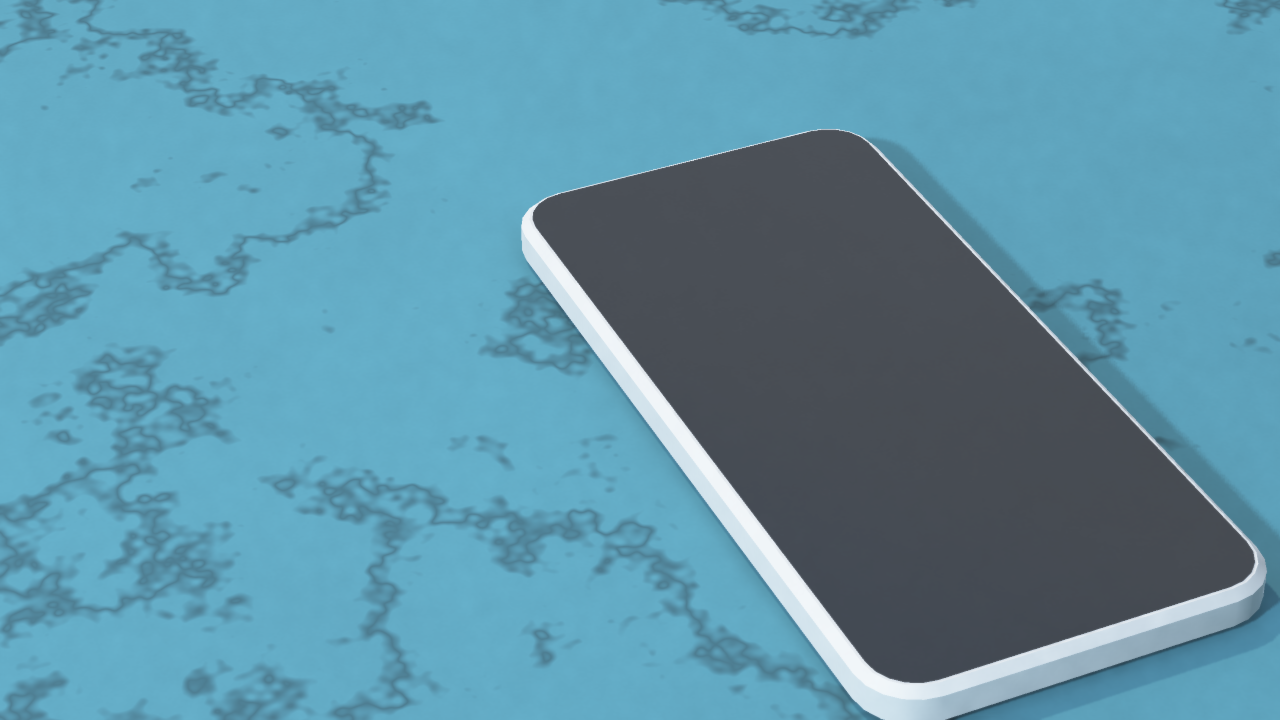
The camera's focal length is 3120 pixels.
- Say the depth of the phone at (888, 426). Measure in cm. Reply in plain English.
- Maybe 51.5 cm.
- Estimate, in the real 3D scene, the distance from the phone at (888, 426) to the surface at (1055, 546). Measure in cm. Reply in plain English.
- Around 3.9 cm, point to point.
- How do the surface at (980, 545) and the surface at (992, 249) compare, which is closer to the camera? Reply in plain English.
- Should be the surface at (980, 545).
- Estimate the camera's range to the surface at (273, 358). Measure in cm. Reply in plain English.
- The camera is 54.4 cm from the surface at (273, 358).
